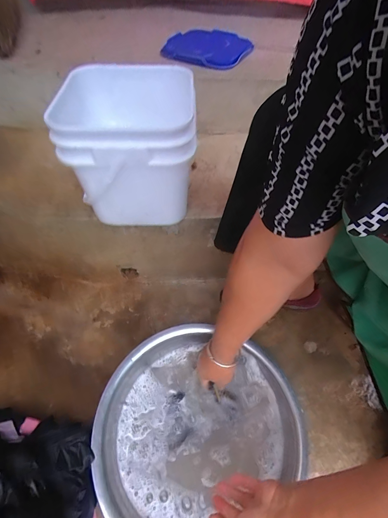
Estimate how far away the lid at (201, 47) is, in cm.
65.8
